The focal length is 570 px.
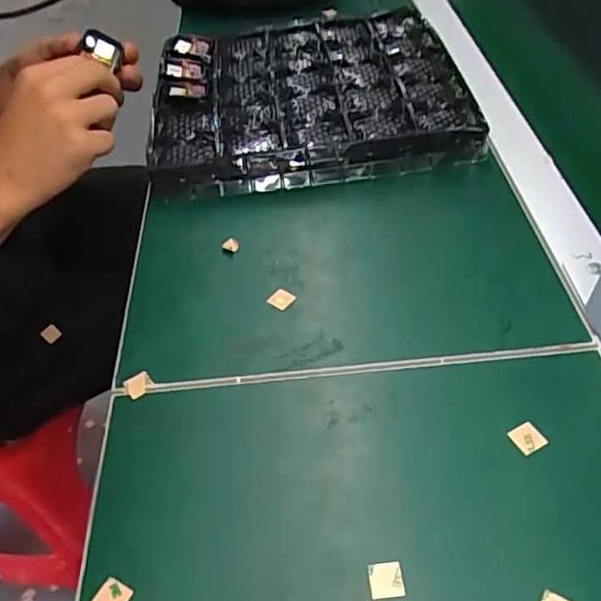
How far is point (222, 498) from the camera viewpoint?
30.0 centimetres

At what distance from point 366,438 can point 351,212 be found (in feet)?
0.634

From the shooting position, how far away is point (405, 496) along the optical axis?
296 millimetres

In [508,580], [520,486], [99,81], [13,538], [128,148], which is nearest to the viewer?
[508,580]

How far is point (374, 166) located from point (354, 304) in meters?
0.146

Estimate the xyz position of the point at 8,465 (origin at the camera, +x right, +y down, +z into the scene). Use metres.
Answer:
(-0.364, 0.206, 0.710)

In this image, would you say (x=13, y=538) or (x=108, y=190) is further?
(x=13, y=538)

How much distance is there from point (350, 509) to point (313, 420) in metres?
0.054

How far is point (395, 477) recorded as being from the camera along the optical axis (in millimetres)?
305

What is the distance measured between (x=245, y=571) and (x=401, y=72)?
1.500 feet

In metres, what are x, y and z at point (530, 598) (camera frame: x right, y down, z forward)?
(0.105, 0.136, 0.259)

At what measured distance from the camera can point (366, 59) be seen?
57.0cm

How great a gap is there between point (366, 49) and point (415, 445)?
43.1 centimetres

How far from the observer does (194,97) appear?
0.545m

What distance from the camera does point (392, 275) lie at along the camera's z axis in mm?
395

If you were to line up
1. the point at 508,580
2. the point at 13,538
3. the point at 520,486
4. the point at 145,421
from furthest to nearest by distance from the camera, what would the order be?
the point at 13,538 > the point at 145,421 > the point at 520,486 > the point at 508,580

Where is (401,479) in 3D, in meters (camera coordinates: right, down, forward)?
(0.054, 0.095, 0.303)

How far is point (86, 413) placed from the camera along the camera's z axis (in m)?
1.129

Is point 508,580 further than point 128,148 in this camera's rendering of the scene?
No

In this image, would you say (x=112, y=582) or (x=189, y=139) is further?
(x=189, y=139)

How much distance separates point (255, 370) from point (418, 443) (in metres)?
0.107

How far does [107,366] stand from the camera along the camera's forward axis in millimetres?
624

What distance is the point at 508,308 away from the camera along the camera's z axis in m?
0.366
